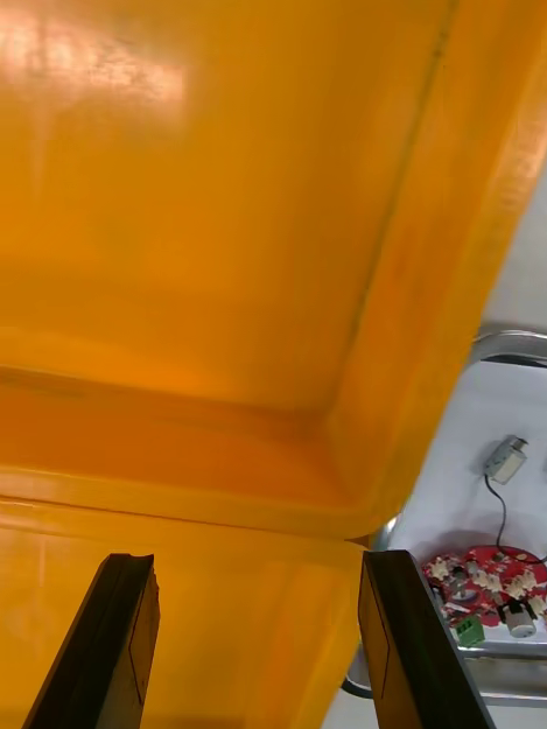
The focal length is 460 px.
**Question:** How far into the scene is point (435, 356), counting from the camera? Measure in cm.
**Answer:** Approximately 16.7 cm.

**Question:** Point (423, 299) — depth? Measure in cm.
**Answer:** About 17.2 cm.

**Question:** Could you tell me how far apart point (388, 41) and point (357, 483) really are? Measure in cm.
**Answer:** ~18.0 cm

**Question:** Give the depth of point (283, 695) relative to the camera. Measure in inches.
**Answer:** Its depth is about 10.7 in.

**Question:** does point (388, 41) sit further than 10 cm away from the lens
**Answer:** yes

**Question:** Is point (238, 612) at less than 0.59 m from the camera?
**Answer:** yes

